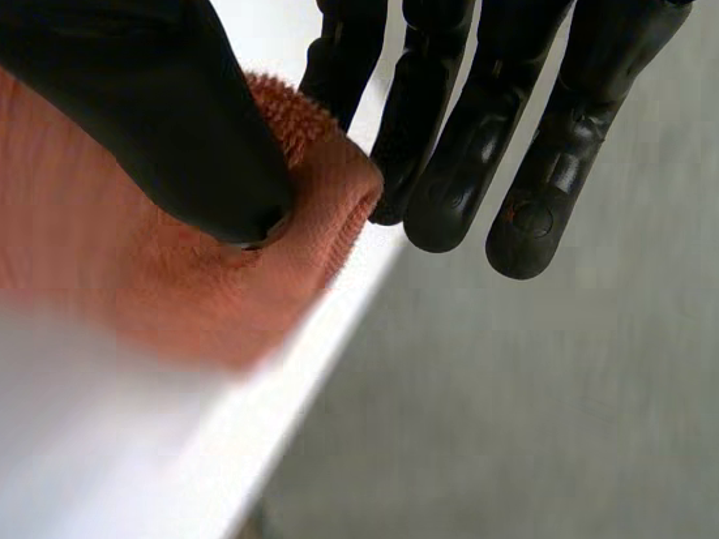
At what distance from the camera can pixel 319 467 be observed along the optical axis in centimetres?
98.5

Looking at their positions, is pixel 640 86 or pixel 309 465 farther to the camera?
pixel 309 465

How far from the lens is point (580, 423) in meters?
0.756

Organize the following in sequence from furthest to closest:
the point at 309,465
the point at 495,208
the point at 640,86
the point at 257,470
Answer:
the point at 309,465 > the point at 495,208 > the point at 640,86 > the point at 257,470

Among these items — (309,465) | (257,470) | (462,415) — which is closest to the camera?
(257,470)

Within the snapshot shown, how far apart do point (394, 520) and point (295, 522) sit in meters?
0.235

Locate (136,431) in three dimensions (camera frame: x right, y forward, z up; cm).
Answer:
(-8.9, 20.5, -6.5)

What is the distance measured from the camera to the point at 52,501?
17.5 cm

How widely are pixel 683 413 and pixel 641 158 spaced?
1.205 feet

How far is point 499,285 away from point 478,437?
0.283 metres

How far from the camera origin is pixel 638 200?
1.948 feet

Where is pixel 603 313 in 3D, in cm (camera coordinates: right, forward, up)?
(31.9, 66.9, -5.8)

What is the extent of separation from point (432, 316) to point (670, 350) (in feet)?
1.025

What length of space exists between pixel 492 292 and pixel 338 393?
0.331m

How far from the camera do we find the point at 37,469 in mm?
173

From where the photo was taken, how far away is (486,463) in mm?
848

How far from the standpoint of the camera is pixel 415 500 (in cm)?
94.1

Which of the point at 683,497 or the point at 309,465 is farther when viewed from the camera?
the point at 309,465

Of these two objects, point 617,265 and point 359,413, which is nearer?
point 617,265

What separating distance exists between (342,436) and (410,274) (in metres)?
0.363

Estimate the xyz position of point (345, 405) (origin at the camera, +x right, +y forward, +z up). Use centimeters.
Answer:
(-2.4, 88.7, -23.3)

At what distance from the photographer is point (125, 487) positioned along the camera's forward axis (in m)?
0.198

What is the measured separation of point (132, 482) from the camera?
0.200 meters
